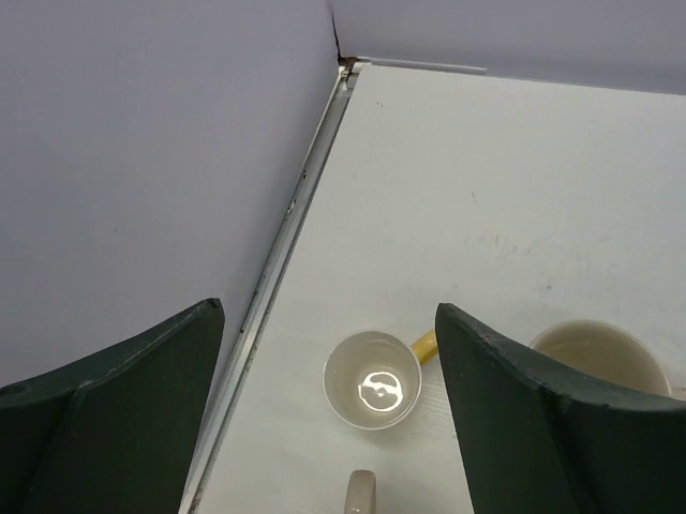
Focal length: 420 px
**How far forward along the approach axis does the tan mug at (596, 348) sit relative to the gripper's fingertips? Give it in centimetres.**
6.0 cm

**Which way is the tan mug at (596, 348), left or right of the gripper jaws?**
right

